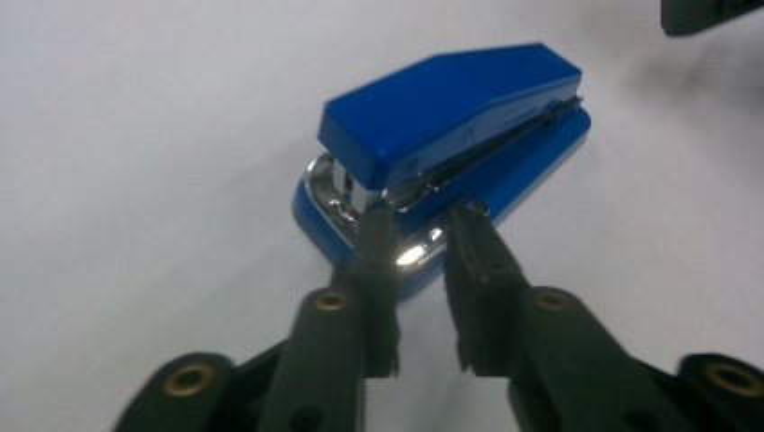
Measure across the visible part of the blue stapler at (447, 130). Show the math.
True span: about 10.9 cm
Edge pixels: (315, 244), (545, 47)
Span in pixels = sqrt((545 - 315)^2 + (244 - 47)^2) = 303 px
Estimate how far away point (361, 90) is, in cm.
9.9
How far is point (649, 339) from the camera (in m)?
0.13
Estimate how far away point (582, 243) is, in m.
0.15
